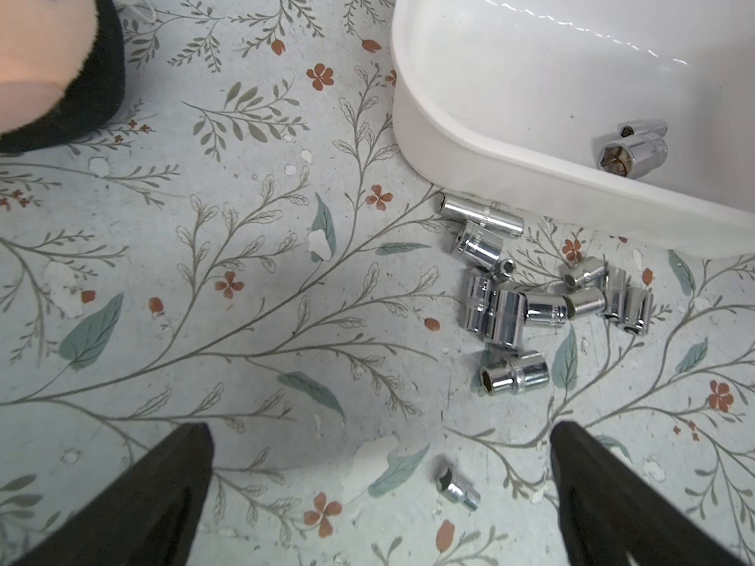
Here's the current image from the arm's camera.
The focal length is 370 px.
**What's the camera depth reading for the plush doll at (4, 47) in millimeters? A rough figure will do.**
120 millimeters.

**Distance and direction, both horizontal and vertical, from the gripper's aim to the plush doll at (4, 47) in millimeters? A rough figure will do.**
Left: 125 millimeters, up: 84 millimeters.

